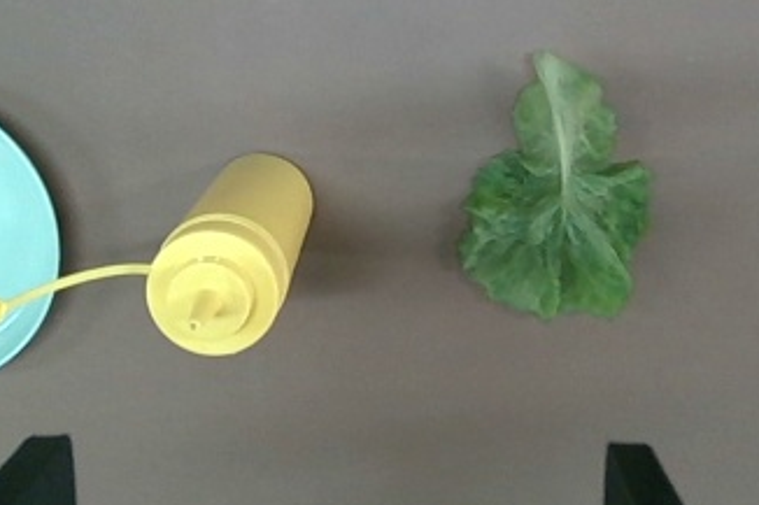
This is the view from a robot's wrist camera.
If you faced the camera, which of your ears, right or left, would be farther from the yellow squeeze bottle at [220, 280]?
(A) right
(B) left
B
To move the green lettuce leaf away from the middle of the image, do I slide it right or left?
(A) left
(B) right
B
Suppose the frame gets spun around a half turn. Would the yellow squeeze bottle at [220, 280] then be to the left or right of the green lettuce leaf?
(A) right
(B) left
A
